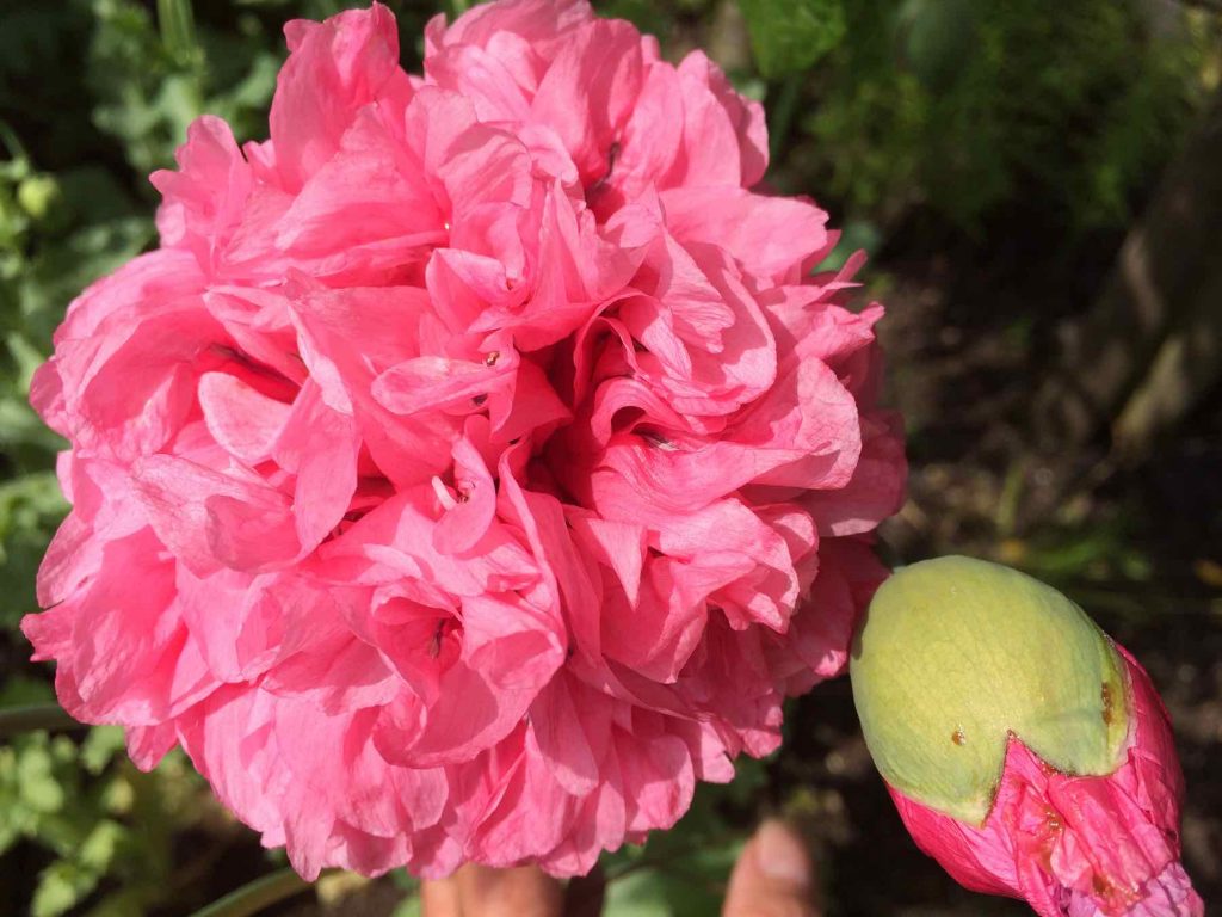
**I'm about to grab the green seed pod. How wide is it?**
2.9 centimetres

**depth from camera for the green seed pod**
16.7 centimetres

